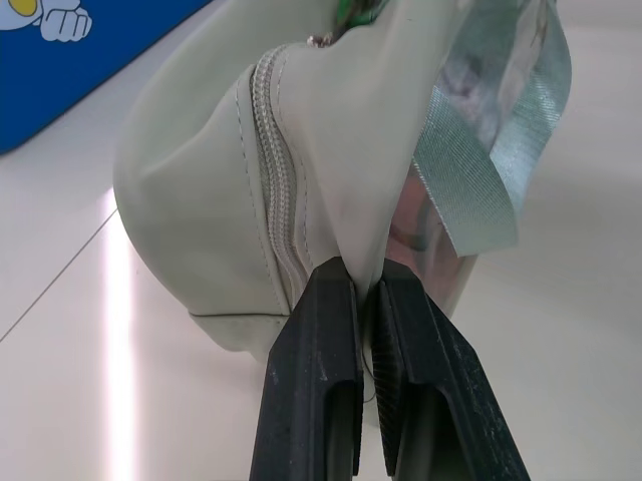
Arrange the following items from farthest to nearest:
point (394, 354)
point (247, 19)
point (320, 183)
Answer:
point (247, 19), point (320, 183), point (394, 354)

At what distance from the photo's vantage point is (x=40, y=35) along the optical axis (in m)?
0.329

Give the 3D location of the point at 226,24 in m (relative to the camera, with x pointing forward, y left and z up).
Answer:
(0.115, 0.028, 0.064)

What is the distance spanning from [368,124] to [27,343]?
270mm

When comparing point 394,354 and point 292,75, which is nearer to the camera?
point 394,354

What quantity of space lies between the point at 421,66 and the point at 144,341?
0.218 metres

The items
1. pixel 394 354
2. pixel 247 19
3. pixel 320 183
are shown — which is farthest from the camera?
pixel 247 19

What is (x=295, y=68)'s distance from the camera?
91 mm

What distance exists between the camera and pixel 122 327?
0.241 m

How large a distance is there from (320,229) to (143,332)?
0.600 ft

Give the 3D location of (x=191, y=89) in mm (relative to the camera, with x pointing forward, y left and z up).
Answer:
(106, 35, 41)

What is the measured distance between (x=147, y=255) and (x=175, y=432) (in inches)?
4.81

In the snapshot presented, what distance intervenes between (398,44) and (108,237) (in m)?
0.268

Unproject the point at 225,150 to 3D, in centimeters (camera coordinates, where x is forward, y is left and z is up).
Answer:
(9.6, 2.3, 2.2)

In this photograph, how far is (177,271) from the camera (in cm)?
12.2

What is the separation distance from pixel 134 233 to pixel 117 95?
1.094 feet

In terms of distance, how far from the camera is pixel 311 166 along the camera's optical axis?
0.091 m

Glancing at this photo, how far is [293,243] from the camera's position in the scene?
106 millimetres

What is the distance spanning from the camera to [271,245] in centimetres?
10.8

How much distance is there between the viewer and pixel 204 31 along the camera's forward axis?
11.2 centimetres

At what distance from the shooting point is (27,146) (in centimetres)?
35.9

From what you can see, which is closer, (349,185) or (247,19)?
(349,185)
